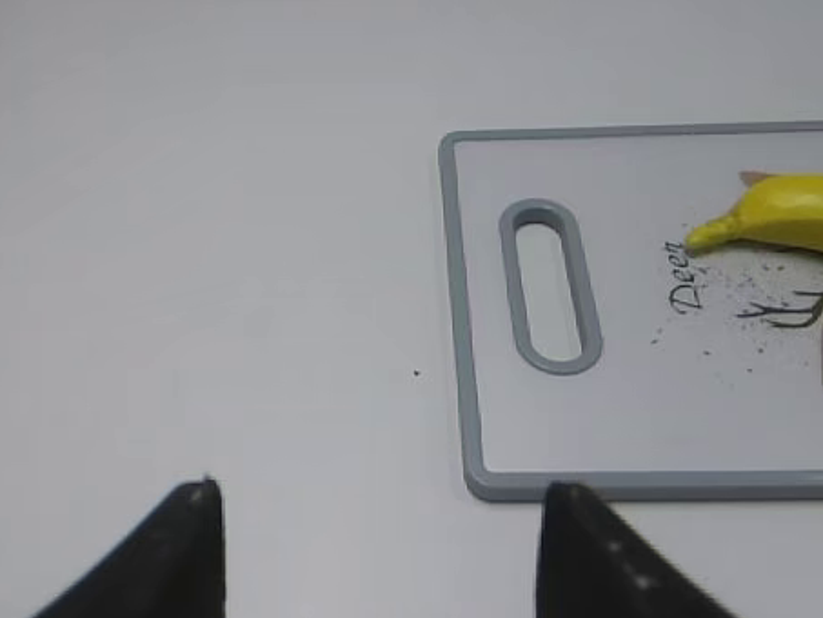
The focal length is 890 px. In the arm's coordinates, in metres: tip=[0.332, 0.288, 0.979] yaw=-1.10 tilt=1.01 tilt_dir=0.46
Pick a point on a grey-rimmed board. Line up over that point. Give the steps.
Grey-rimmed board: pixel (693, 398)
Going straight down, the gripper lands: below the picture
Error right in the picture ≈ 0.145 m
Error up in the picture ≈ 0.163 m
Picture right, in the arm's axes = (cos(yaw), sin(yaw)) = (cos(-1.10), sin(-1.10)) = (0.454, -0.891)
Picture up, in the arm's axes = (-sin(yaw), cos(yaw)) = (0.891, 0.454)
Move = error right · picture right + error up · picture up = 0.145 · (0.454, -0.891) + 0.163 · (0.891, 0.454) = (0.211, -0.055) m
Goal = tip + move = (0.332, 0.288) + (0.211, -0.055) = (0.543, 0.233) m
Distance to move = √(0.211² + (-0.055)²) = 0.218 m
Lined up before the move (within 0.02 m)? 0.218 ≥ 0.02, so no
